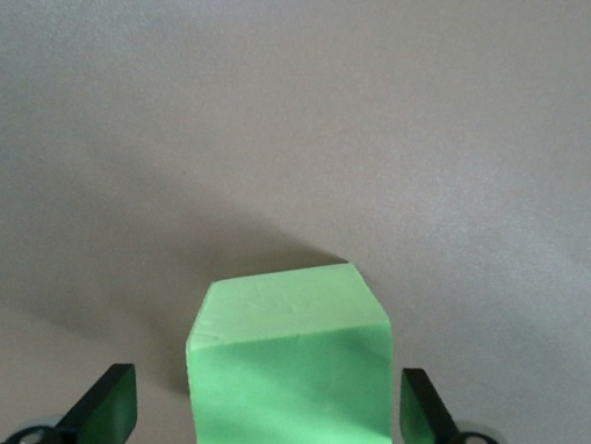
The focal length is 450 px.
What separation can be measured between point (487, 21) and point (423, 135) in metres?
0.048

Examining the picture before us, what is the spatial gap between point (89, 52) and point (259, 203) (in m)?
0.083

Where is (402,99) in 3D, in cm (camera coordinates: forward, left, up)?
(17.2, -4.1, 4.7)

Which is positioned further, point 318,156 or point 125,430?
point 318,156

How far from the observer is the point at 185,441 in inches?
7.63

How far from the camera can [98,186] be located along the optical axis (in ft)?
0.562

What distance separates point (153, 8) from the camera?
0.161 m

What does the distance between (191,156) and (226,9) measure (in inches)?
2.16

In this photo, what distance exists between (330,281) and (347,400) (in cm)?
4.5

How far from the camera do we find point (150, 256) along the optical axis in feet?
0.582

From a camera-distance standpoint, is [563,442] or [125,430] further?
[563,442]

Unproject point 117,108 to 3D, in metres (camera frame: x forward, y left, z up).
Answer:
(0.166, 0.066, 0.042)

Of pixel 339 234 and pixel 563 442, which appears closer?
pixel 339 234

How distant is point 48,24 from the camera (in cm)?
16.0

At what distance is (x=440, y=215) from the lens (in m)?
0.182

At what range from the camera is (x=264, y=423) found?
0.125 m

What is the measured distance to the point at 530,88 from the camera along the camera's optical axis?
17.4cm

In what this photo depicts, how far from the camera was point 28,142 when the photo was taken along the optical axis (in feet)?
0.547

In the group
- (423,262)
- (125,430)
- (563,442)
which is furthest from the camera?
(563,442)

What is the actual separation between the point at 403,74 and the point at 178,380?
153 millimetres

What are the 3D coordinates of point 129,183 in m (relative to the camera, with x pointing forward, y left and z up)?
(0.172, 0.063, 0.015)

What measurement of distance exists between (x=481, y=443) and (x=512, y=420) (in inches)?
4.66

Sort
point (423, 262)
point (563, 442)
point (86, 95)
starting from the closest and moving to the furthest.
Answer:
point (86, 95) < point (423, 262) < point (563, 442)
